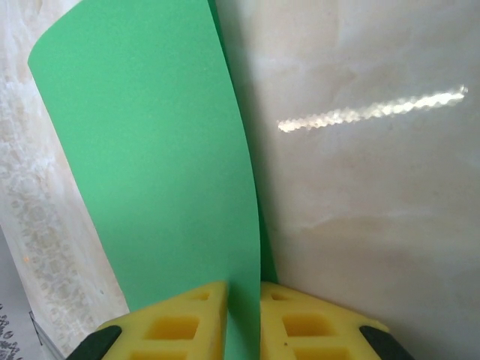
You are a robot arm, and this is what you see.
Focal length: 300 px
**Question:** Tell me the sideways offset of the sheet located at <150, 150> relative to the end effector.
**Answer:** 0.033 metres to the left

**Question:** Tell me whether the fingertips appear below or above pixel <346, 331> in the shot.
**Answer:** Above

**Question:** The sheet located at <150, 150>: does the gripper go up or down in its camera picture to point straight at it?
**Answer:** Up

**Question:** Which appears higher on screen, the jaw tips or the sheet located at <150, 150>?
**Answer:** The sheet located at <150, 150>

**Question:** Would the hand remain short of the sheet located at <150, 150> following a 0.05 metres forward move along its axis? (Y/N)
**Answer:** N

